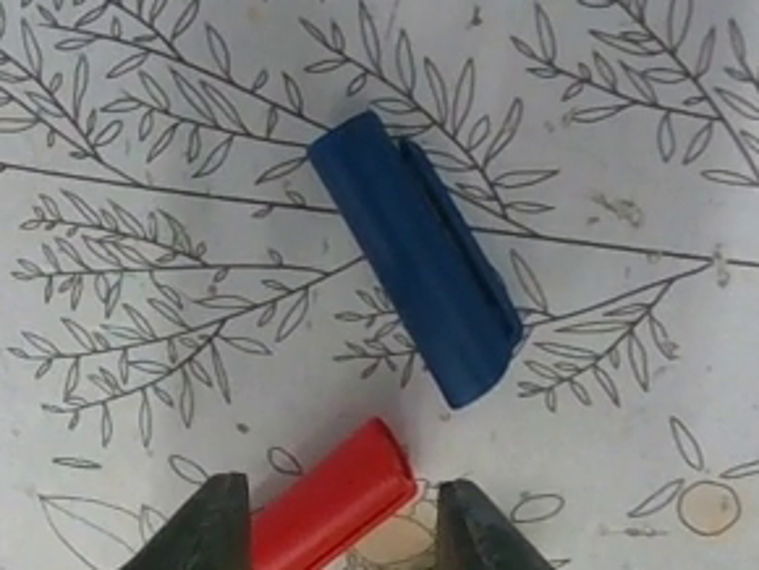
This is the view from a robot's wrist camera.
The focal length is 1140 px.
the blue cap at column 409, row 231 to the red cap at column 341, row 500 dist:
4 centimeters.
physical length of the blue cap at column 409, row 231:
4 centimeters.
camera depth of the blue cap at column 409, row 231:
15 centimeters.
